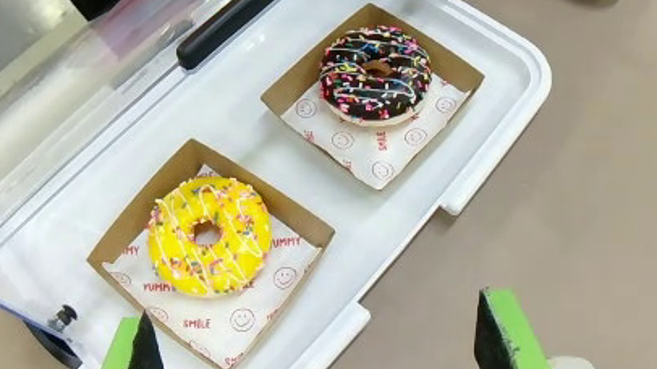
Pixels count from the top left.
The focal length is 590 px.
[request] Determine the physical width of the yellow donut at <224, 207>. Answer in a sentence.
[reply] A grasp on the yellow donut at <224, 207> requires a jaw opening of about 0.091m.
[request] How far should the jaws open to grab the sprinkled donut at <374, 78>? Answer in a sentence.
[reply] The sprinkled donut at <374, 78> is approximately 0.091m in width.
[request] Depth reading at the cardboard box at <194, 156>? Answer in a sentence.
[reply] Along the camera's viewing axis, the cardboard box at <194, 156> is 0.462m out.
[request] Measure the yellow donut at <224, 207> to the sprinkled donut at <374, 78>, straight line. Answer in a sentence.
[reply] The segment joining the yellow donut at <224, 207> and the sprinkled donut at <374, 78> has a length of 0.160m.
